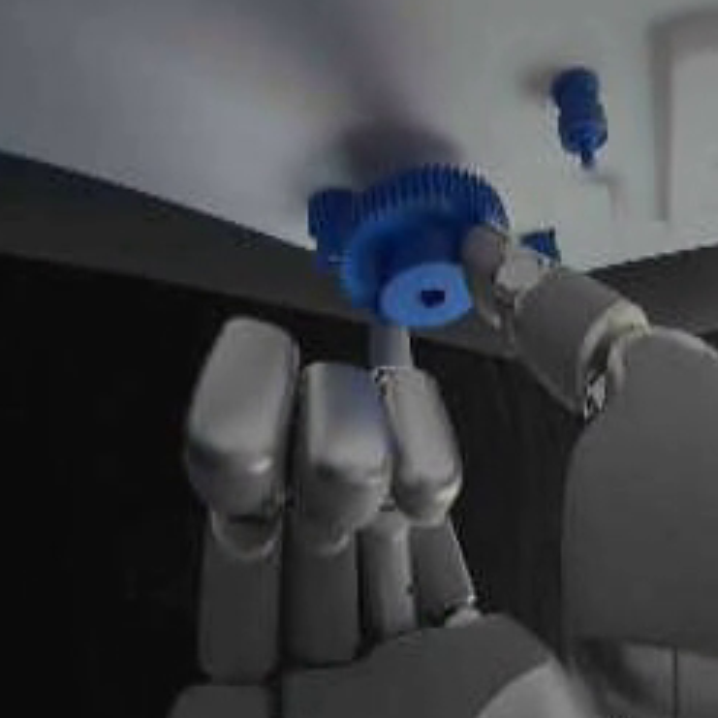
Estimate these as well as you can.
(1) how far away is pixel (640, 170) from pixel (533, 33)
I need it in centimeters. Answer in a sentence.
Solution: It comes to 7.8 centimetres.
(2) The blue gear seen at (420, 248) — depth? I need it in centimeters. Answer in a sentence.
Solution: Its depth is about 11.4 centimetres.
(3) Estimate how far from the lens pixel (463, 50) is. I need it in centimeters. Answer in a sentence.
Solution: That's 8.6 centimetres.
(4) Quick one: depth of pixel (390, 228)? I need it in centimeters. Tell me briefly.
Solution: 11.7 centimetres from the camera.
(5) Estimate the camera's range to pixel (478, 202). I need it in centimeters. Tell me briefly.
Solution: Somewhere near 10.8 centimetres.
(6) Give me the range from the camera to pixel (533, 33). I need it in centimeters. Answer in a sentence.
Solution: I'd say 7.8 centimetres.
